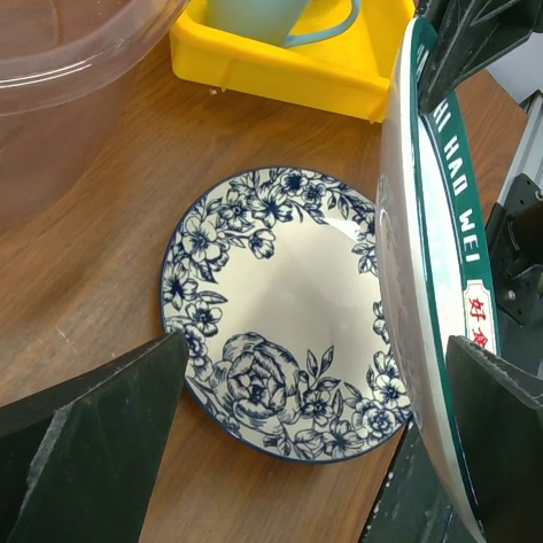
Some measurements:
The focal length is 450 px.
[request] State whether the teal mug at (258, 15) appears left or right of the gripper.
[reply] left
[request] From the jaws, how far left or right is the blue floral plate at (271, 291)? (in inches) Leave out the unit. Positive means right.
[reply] -1.5
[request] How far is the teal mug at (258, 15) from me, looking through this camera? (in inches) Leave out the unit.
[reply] 13.6
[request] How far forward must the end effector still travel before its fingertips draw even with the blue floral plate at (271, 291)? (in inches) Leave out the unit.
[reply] 4.8
